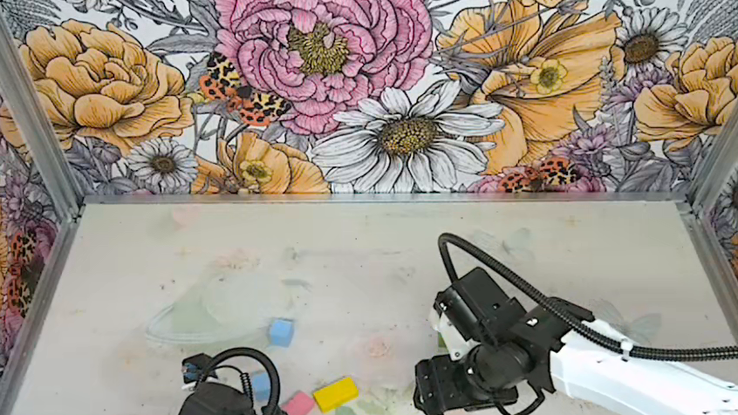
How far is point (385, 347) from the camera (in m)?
1.031
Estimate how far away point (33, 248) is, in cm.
115.1
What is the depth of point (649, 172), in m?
1.246
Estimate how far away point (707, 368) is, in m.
0.540
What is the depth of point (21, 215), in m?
1.113
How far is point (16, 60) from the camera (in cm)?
103.5
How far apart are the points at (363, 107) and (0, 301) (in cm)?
66.3
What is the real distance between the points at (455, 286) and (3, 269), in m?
0.758
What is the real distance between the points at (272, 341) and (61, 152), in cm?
53.0
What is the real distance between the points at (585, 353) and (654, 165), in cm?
78.8
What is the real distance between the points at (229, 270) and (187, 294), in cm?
8.1
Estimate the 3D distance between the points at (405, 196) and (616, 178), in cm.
40.2
